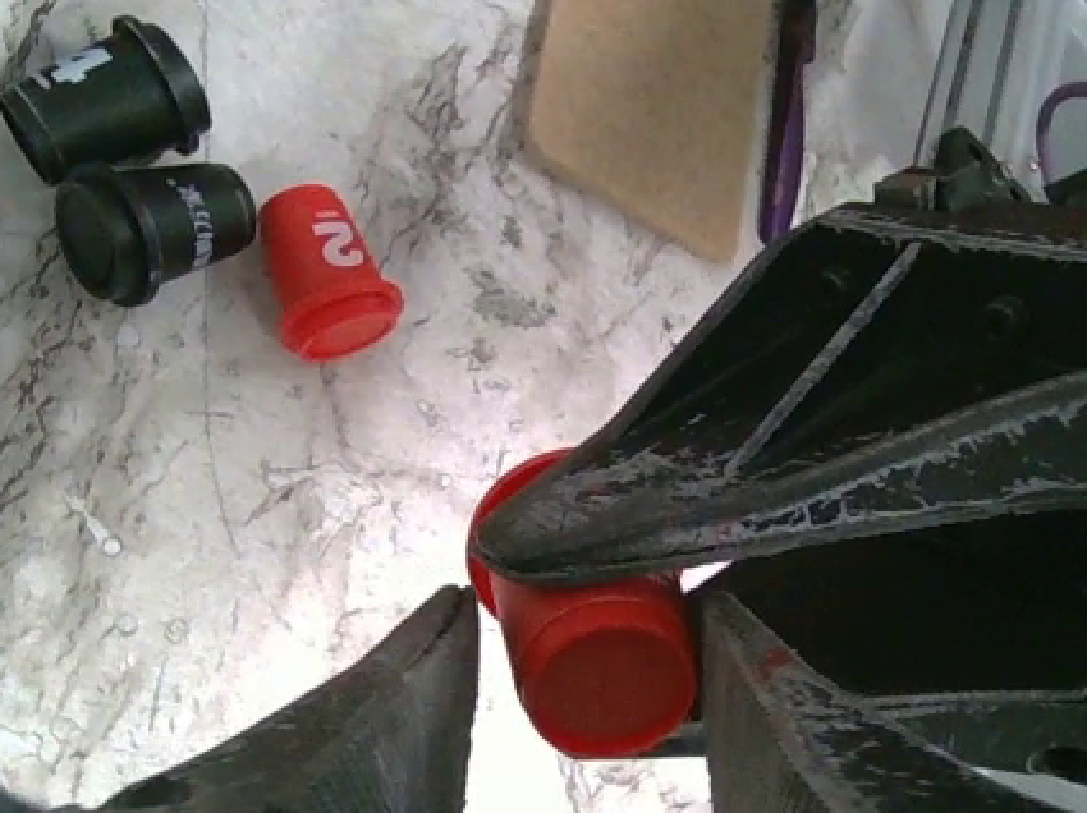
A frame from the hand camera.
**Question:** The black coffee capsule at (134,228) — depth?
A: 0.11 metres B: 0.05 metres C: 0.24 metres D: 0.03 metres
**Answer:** C

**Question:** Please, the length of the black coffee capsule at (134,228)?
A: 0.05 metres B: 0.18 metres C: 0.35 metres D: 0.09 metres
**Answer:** A

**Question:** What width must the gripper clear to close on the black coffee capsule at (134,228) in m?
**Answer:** 0.03 metres.

